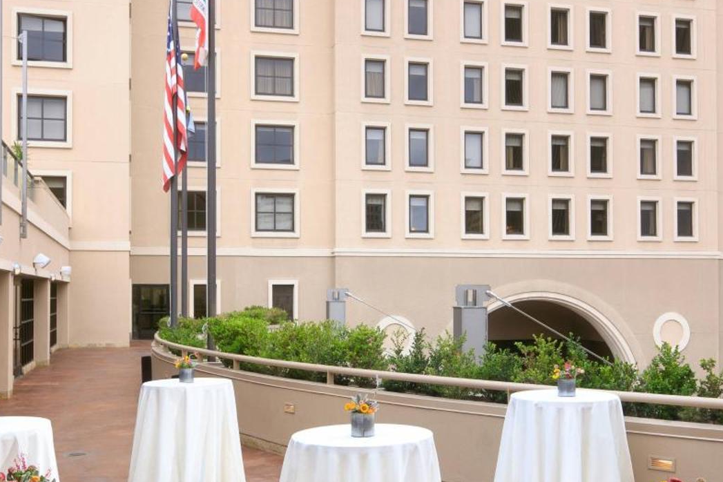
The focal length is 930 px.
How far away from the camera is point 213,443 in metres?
9.47

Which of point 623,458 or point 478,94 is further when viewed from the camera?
point 478,94

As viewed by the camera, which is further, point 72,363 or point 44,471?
point 72,363

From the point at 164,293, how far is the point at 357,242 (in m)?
7.72

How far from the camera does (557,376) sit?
8.18m

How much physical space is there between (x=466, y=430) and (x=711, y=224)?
110 ft

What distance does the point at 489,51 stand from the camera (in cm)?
3823

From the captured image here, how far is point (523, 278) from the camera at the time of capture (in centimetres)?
3792

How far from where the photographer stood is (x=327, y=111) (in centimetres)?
3775

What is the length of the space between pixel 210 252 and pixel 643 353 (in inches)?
982

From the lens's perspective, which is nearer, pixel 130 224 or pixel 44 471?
pixel 44 471

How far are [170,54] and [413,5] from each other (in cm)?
2033

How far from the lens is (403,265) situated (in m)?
37.0

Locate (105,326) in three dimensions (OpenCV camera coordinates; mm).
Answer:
(-8982, 3037, 33066)

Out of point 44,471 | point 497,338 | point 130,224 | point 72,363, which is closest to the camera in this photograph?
point 44,471

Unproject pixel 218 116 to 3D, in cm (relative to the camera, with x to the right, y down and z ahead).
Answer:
(-546, -476, 3633)

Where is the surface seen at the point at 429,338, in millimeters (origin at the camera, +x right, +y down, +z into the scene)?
(2651, 3758, 35877)

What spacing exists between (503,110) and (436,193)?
4539mm

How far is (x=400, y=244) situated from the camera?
37.1 m

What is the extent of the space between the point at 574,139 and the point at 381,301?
34.9 feet

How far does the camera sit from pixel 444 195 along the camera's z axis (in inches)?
1476

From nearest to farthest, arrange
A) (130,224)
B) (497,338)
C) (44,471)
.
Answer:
(44,471) → (130,224) → (497,338)

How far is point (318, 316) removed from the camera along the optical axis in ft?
121
